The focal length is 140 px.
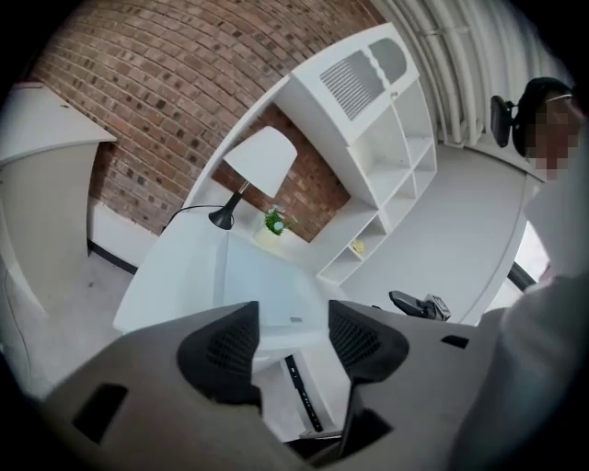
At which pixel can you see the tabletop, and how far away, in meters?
[176, 268], 0.228 meters

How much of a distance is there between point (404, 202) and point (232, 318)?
1.15m

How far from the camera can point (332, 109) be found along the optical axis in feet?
1.08

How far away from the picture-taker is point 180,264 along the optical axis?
24.2 centimetres

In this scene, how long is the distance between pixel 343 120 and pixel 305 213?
0.59 meters

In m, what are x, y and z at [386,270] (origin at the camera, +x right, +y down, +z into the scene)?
(0.772, 0.298, 1.021)

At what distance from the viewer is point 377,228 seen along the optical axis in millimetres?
902

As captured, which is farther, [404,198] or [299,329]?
[404,198]

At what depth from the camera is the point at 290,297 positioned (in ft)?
1.46

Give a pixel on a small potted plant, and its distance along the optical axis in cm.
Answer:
[274, 222], 55.1 cm

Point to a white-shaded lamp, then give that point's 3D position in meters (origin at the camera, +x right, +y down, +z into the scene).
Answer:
(259, 161), at (-0.097, -0.208, 0.357)

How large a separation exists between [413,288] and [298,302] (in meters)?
0.96

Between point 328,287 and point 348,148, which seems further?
point 328,287

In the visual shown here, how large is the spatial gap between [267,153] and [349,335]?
0.43 metres

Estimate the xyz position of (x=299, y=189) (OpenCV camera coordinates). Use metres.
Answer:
(0.029, -0.266, 0.790)

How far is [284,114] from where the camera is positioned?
54.0cm

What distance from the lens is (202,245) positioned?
336mm

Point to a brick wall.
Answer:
(139, 111)

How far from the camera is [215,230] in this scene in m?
0.43

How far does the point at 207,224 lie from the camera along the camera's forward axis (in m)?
0.42

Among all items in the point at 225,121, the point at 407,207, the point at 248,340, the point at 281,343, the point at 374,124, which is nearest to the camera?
the point at 248,340
